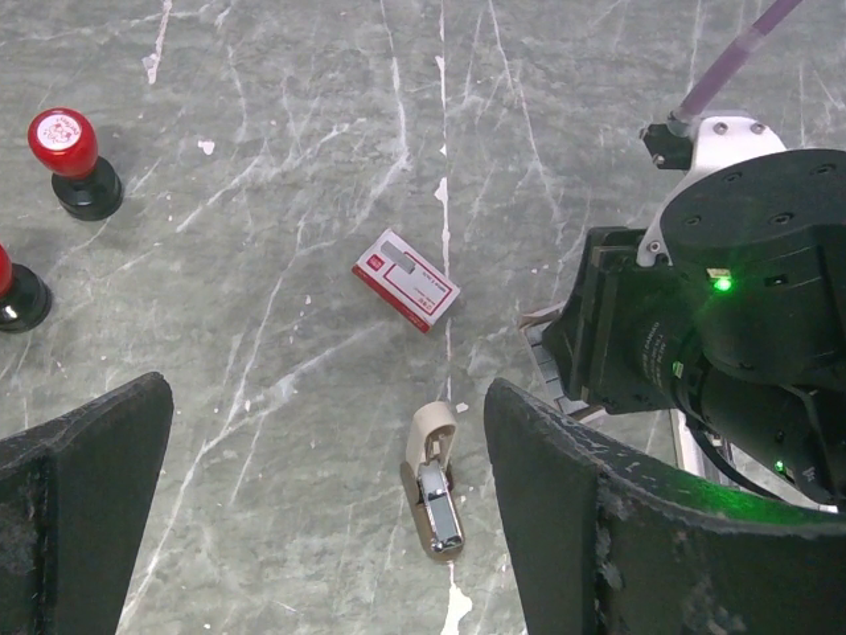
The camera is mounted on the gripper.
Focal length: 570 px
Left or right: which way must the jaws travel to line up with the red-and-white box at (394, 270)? right
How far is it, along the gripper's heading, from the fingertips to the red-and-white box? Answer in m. 0.197 m
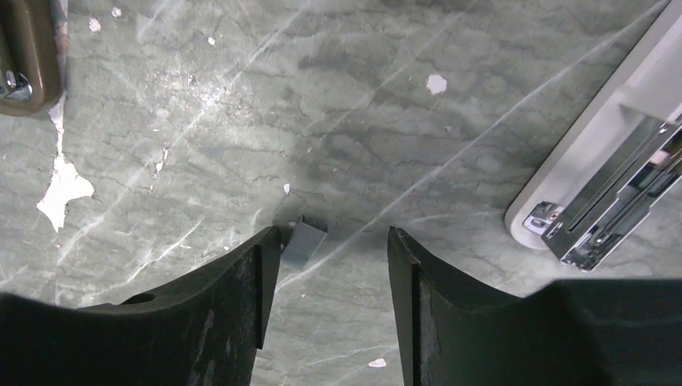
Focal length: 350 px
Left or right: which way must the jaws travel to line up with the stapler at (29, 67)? left
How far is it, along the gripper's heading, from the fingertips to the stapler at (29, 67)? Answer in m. 0.016 m
